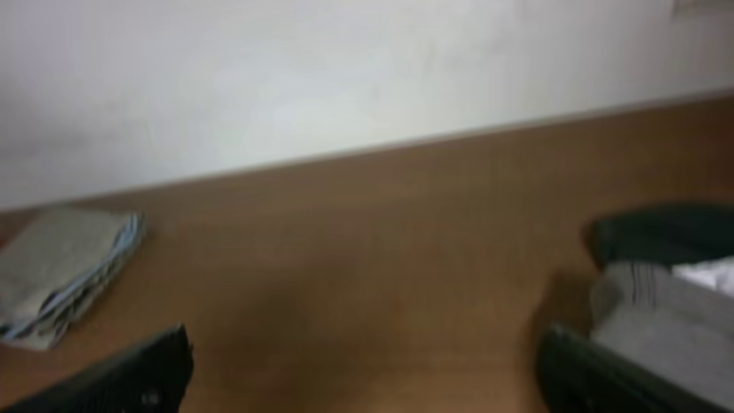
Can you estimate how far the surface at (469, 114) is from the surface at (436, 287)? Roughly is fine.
approx. 13 inches
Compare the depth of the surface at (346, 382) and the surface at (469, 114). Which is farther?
the surface at (469, 114)
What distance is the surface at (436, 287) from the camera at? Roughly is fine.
approx. 16 inches
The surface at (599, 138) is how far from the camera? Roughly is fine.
approx. 21 inches
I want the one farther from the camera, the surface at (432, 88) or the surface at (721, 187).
the surface at (432, 88)
